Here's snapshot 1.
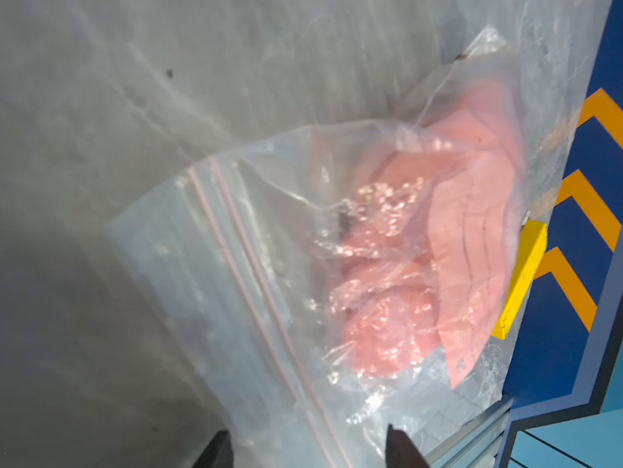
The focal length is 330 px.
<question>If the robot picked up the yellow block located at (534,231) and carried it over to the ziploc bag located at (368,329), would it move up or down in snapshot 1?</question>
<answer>down</answer>
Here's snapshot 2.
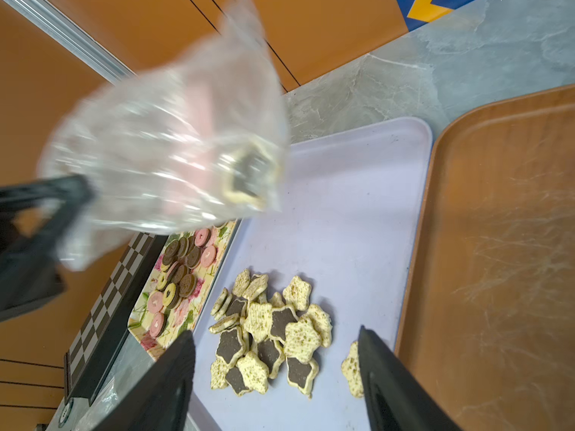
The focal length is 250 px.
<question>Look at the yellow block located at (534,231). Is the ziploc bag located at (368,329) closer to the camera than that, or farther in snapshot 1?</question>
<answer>closer</answer>
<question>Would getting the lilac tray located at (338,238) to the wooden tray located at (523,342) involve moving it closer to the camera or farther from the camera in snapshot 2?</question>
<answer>closer</answer>
